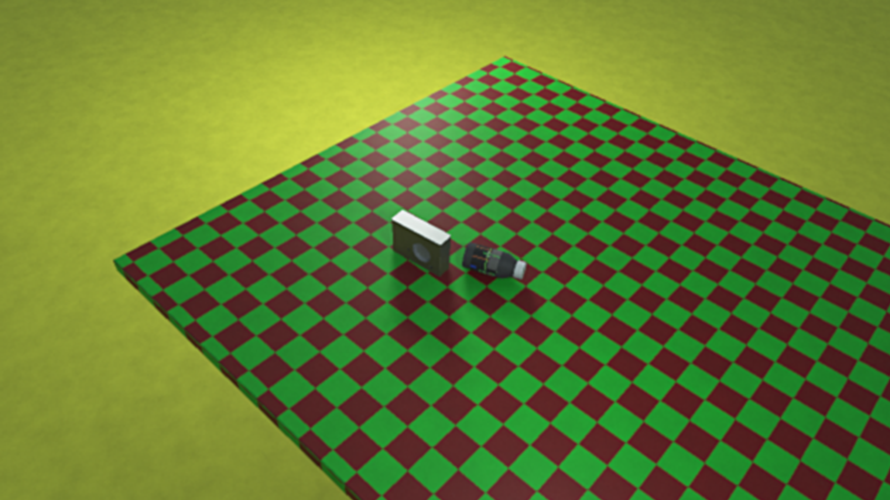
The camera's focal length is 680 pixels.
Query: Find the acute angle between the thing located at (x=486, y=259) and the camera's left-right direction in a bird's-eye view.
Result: About 21°
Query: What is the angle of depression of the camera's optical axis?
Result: About 43°
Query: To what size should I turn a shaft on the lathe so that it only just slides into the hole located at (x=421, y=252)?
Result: About 4 centimeters
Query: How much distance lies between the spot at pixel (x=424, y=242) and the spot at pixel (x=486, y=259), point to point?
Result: About 11 centimeters
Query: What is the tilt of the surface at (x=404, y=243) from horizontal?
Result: About 90°
